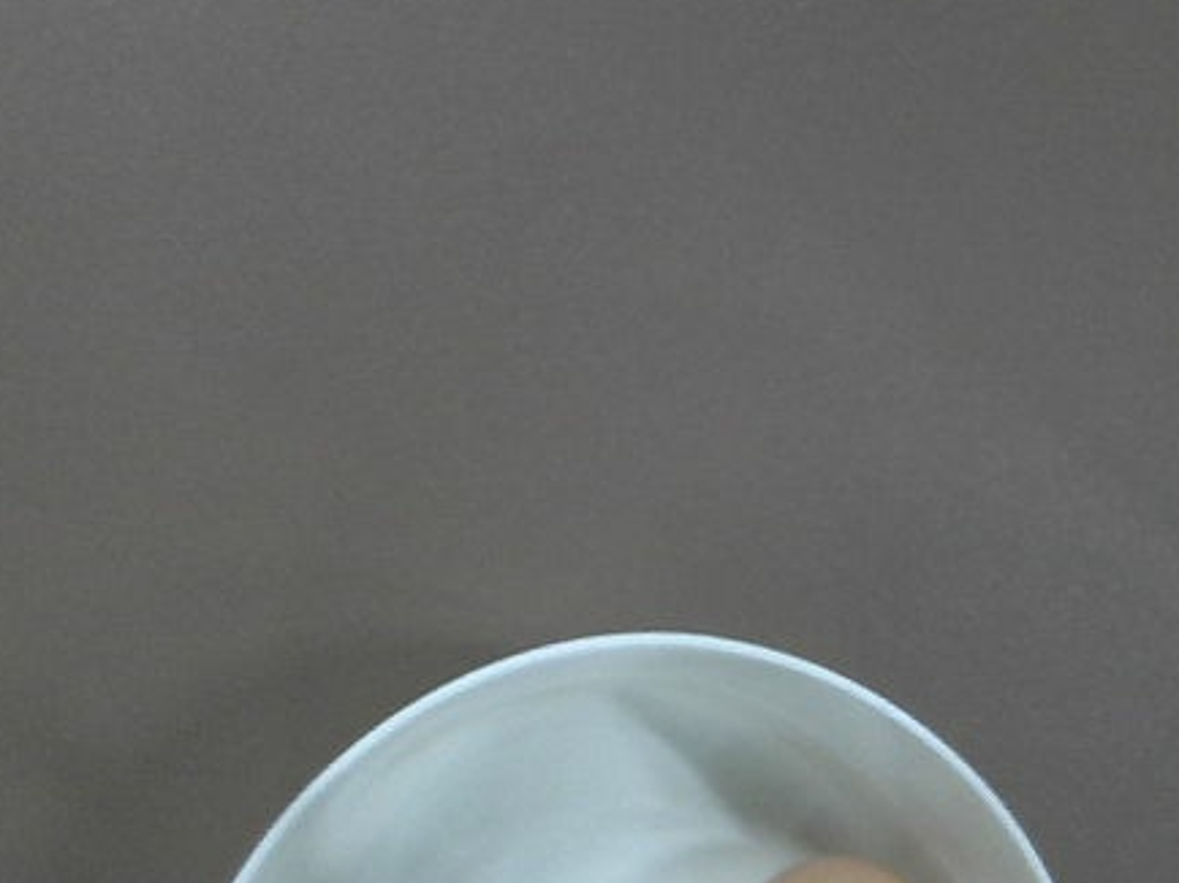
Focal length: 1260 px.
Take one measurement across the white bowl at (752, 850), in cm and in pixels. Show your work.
Actual size ≈ 9.9 cm
Edge pixels: (254, 850), (1033, 850)
Size in pixels = 1033 − 254 = 779 px
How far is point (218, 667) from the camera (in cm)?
19.4
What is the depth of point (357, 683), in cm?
19.7
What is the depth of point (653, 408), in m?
0.209
